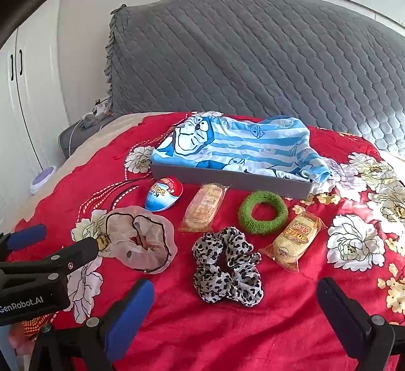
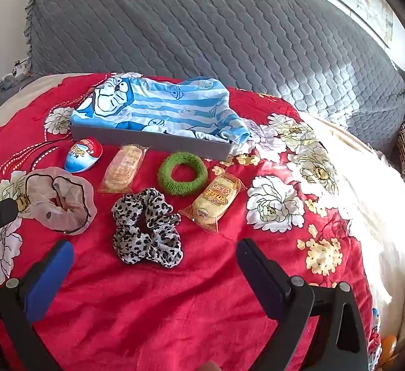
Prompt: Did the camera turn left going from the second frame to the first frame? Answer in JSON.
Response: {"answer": "yes"}

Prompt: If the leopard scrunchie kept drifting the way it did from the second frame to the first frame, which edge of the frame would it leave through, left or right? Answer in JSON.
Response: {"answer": "right"}

